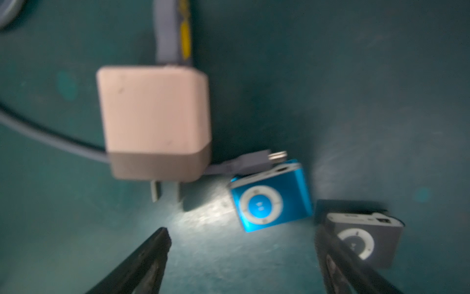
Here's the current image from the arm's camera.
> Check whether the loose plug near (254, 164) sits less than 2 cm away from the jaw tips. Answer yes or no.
No.
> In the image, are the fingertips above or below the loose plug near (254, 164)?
Below.
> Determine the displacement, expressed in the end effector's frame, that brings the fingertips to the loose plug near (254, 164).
Right by 0.7 cm, up by 3.8 cm and forward by 1.3 cm.
